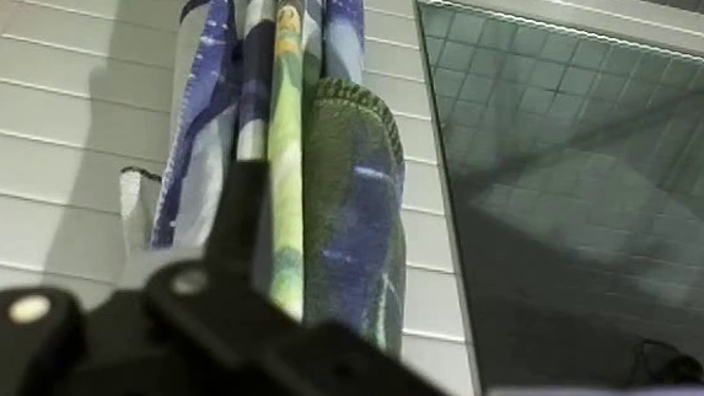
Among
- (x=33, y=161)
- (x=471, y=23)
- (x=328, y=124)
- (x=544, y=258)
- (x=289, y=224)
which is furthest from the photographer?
(x=544, y=258)

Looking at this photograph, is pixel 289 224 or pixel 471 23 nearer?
pixel 289 224

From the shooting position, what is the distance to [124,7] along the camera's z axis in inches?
39.40

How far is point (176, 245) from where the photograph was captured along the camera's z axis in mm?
575

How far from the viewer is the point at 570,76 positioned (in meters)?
1.511

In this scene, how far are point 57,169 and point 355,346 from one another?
71.6 cm

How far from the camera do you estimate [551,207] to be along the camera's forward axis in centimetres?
172.3

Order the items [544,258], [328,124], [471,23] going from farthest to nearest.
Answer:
[544,258], [471,23], [328,124]

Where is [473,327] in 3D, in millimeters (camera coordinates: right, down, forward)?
(102, 108, 772)

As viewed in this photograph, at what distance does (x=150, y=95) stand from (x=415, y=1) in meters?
0.473

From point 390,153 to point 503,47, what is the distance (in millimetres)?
885

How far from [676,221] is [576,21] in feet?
1.980

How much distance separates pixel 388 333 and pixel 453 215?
0.344 meters

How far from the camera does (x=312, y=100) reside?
0.661 metres

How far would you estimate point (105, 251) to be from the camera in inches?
27.92

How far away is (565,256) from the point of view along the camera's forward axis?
181.1 centimetres

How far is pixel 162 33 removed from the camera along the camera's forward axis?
98.1 centimetres

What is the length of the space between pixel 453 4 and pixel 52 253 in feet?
2.447

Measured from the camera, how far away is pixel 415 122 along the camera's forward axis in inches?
38.58

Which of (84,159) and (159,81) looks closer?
(84,159)

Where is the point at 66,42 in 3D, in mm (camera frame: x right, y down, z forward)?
(-295, -161, 919)

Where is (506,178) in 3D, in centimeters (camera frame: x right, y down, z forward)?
(28.7, -3.7, 167.5)
